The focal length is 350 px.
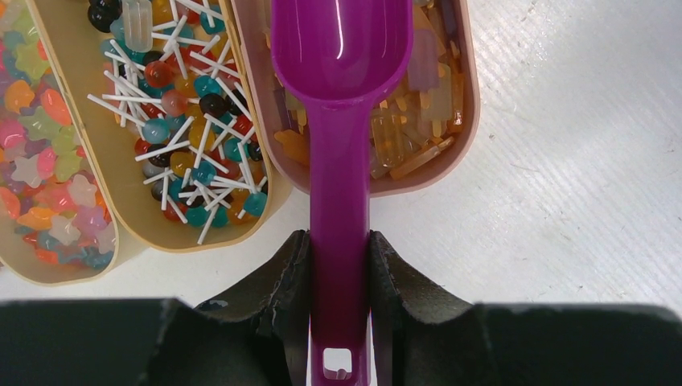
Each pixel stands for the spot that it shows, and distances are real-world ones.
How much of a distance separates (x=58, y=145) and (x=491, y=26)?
261 millimetres

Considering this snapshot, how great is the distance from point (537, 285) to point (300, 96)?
0.582 feet

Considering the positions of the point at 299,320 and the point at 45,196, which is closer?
the point at 299,320

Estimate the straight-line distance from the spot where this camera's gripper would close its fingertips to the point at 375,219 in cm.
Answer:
7.1

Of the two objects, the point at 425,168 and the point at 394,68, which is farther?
the point at 425,168

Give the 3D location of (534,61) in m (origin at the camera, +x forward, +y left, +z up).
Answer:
(0.180, -0.098, 0.070)

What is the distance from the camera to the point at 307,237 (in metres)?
0.131

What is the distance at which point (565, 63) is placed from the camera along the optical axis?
17.7 centimetres

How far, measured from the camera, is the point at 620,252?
0.195 metres

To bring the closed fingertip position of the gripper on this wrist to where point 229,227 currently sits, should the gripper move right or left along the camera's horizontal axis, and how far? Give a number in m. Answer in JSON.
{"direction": "left", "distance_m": 0.067}

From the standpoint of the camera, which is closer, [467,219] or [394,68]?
[394,68]

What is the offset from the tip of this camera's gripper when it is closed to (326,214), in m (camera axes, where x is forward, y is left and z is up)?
(-0.019, 0.006, 0.012)

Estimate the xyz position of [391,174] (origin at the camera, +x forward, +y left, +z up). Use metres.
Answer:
(0.181, -0.024, 0.012)

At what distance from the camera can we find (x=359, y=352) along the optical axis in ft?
0.422

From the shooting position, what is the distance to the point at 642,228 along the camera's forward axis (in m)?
0.190

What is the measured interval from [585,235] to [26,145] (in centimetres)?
34.3

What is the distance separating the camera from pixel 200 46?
0.190 metres

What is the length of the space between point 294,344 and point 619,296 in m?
0.210

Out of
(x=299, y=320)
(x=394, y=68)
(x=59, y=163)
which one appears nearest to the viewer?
(x=299, y=320)

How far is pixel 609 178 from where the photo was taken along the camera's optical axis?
18.7 centimetres

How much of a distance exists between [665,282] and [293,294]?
225 millimetres

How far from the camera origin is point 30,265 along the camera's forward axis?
0.232 meters

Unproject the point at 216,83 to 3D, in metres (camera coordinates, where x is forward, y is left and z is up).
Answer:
(0.193, 0.071, 0.063)

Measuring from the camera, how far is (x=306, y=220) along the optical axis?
22.7 cm

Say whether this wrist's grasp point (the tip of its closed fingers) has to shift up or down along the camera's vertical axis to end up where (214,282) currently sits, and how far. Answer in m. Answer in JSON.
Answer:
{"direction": "down", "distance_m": 0.044}

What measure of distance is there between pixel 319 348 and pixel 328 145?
3.00 inches

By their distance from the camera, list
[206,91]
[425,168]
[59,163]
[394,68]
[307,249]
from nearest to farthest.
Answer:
[307,249], [394,68], [425,168], [206,91], [59,163]
